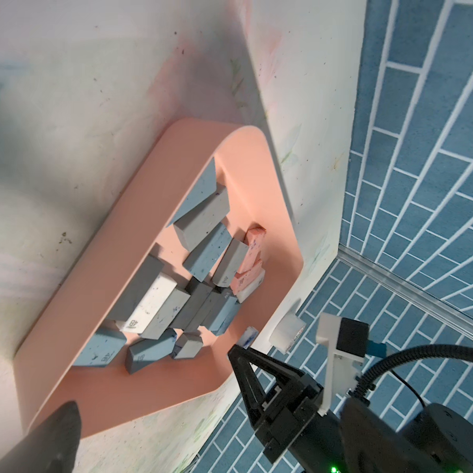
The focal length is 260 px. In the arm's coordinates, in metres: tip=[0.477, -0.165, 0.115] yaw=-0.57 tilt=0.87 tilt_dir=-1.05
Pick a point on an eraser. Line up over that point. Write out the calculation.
Eraser: pixel (250, 336)
Spot straight below the gripper: (92, 273)
Gap right in the image ≈ 0.123 m
Gap up in the image ≈ -0.204 m
Image right, in the arm's axes = (cos(yaw), sin(yaw)) = (cos(-0.57), sin(-0.57)) = (0.842, -0.540)
Image up, in the arm's axes = (-sin(yaw), cos(yaw)) = (0.540, 0.842)
Move = gap right · image right + gap up · image up = 0.123 · (0.842, -0.540) + (-0.204) · (0.540, 0.842) = (-0.007, -0.238) m
Goal = tip + move = (0.477, -0.165) + (-0.007, -0.238) = (0.470, -0.403) m
Distance to move = √((-0.007)² + (-0.238)²) = 0.238 m
Lined up already (within 0.02 m)? 0.238 ≥ 0.02, so no
